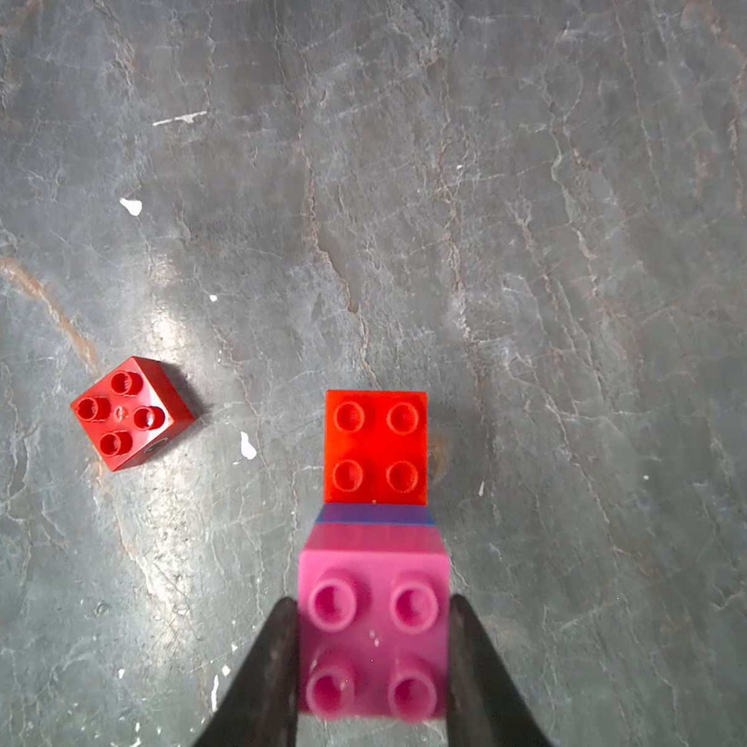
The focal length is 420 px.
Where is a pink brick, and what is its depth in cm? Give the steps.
Location: (372, 569)
Endpoints: (300, 620), (446, 624)
Size in the image = √((446 - 300)² + (624 - 620)²) = 146 px
Physical size ≈ 3.0 cm
Distance from the camera = focal length × physical size / size in the image = 420 × 3.0 / 146 = 8.6 cm
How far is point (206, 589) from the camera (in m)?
0.181
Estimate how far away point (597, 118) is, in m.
0.193
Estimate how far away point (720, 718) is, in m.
0.175
